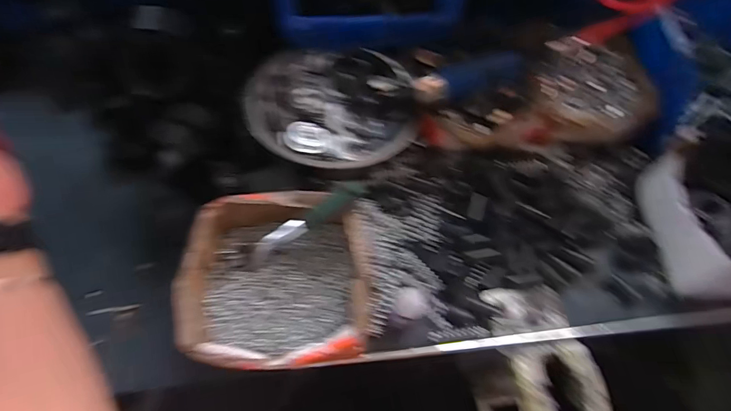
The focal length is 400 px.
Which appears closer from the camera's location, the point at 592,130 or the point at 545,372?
the point at 545,372

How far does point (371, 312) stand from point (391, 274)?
4.3 centimetres

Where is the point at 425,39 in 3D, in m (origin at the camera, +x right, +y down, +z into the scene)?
(0.070, -0.193, 0.467)

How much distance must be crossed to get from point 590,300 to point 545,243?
0.071 metres

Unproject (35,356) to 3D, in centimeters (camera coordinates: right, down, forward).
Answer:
(-21.9, 10.0, 26.7)

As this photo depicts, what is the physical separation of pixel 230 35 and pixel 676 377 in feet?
2.712

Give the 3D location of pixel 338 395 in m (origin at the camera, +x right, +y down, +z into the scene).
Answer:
(-0.031, 0.224, 0.473)

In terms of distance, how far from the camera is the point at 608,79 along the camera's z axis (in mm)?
516

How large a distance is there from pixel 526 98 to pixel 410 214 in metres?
0.195

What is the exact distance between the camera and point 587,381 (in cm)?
35.7

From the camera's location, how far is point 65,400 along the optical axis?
0.870 feet

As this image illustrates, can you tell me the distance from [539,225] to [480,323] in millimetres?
128

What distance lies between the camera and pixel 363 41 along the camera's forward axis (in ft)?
1.540

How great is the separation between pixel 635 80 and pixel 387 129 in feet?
1.067

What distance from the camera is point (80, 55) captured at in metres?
0.471

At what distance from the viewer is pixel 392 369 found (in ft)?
1.572

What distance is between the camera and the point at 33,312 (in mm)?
280

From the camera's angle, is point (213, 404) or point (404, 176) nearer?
point (404, 176)

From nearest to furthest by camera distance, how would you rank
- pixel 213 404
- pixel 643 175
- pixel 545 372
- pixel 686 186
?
pixel 545 372
pixel 686 186
pixel 643 175
pixel 213 404

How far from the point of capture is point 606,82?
516 mm

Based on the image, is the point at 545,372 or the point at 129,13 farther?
the point at 129,13

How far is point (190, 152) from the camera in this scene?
0.421 m

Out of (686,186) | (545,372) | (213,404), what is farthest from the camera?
(213,404)
